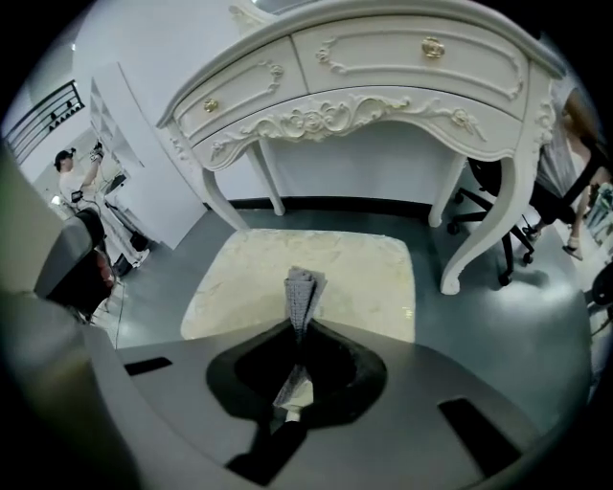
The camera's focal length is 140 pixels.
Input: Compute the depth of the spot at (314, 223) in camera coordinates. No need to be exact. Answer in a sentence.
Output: The camera is separated from the spot at (314, 223) by 88 cm.
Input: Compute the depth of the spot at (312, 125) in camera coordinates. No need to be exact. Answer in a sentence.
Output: The camera is separated from the spot at (312, 125) by 22 cm.
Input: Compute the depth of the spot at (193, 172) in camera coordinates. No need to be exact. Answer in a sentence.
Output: The camera is separated from the spot at (193, 172) by 41 cm.
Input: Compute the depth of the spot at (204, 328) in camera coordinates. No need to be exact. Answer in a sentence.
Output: The camera is separated from the spot at (204, 328) by 17 cm.
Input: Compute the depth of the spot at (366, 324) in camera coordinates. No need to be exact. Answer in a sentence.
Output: The camera is separated from the spot at (366, 324) by 14 cm.
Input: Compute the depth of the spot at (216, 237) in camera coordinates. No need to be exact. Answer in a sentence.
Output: The camera is separated from the spot at (216, 237) by 108 cm.
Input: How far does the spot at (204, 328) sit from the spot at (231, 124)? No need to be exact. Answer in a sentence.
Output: The spot at (231, 124) and the spot at (204, 328) sit about 41 cm from each other.
